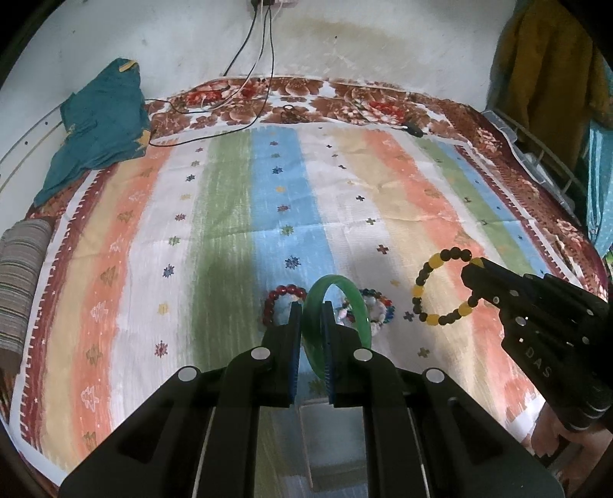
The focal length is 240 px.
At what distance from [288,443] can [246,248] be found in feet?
0.90

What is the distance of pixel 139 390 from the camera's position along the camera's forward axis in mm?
194

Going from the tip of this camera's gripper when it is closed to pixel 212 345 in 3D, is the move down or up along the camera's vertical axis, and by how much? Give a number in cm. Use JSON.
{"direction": "down", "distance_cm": 7.7}

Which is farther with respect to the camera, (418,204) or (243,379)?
(418,204)

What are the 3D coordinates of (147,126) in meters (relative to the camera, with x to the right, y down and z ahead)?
(-0.546, -0.424, 0.562)

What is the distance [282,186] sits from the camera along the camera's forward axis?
44.3 cm

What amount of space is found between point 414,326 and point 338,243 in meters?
0.17

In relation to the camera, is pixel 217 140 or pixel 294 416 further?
pixel 217 140

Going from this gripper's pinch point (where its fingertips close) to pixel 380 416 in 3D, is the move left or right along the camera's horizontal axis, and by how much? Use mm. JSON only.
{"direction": "right", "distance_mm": 19}

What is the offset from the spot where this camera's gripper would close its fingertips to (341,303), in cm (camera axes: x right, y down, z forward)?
(4.1, 3.3, 17.9)

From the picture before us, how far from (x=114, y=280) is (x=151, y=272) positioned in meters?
0.08

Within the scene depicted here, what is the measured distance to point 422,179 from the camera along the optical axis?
20.19 inches

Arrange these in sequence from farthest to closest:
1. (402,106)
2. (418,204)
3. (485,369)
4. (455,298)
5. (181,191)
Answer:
(402,106) > (418,204) > (181,191) > (455,298) > (485,369)

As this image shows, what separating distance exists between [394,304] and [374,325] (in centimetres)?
4.9

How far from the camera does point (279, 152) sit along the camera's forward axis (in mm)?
517

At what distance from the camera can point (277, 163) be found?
490mm

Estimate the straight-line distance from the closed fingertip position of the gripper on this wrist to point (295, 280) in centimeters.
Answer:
19.4

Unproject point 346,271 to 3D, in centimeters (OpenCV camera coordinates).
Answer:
(5.1, 2.7, 33.7)

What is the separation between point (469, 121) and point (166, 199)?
3.990 feet

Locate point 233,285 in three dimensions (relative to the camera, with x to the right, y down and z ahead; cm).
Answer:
(-10.6, 4.4, 30.8)

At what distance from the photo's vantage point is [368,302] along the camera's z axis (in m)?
0.31

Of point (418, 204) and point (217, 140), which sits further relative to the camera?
point (217, 140)

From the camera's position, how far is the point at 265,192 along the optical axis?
429mm

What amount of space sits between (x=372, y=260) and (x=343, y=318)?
0.11 m

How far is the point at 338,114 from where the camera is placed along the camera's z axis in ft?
2.25

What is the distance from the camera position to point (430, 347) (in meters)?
0.27

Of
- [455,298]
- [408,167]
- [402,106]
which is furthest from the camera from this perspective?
[402,106]
